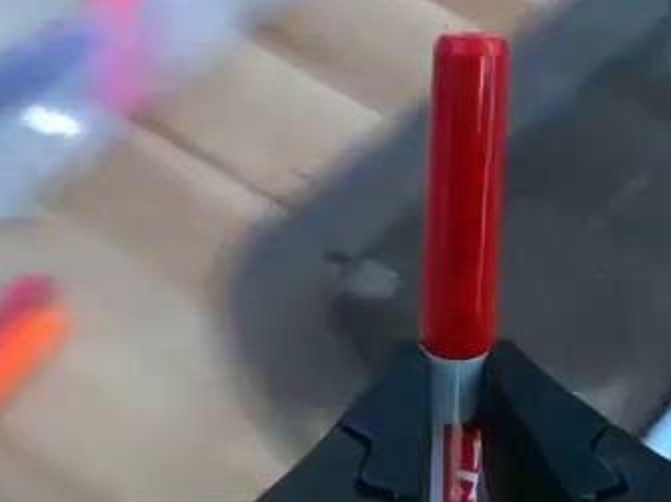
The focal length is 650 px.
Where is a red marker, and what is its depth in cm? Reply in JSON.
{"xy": [471, 55], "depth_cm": 8.0}
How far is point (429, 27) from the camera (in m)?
0.230
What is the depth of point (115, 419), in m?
0.235
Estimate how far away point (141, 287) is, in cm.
23.6
